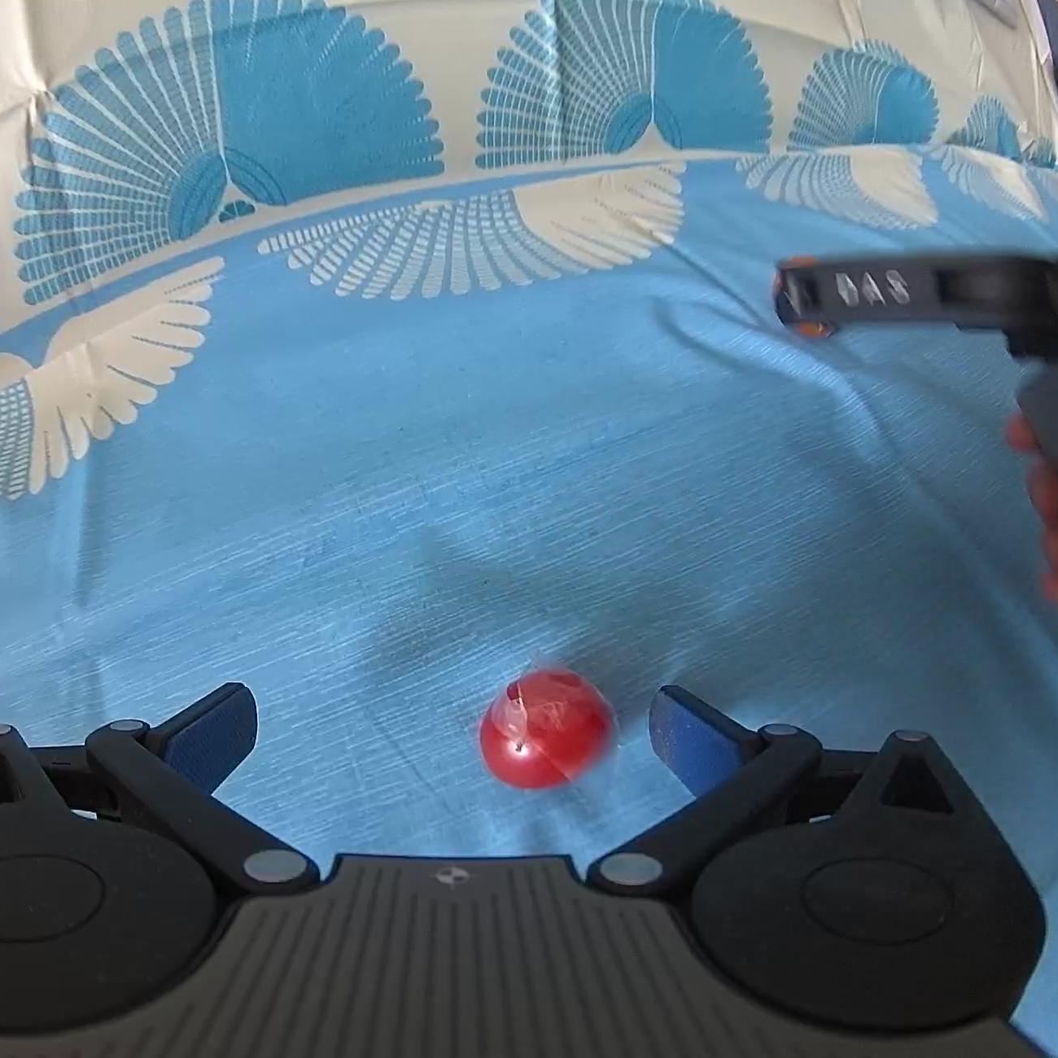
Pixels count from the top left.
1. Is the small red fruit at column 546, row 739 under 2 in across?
yes
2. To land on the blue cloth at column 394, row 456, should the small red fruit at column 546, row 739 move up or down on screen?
up
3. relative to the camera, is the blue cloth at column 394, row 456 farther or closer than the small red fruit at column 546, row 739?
farther
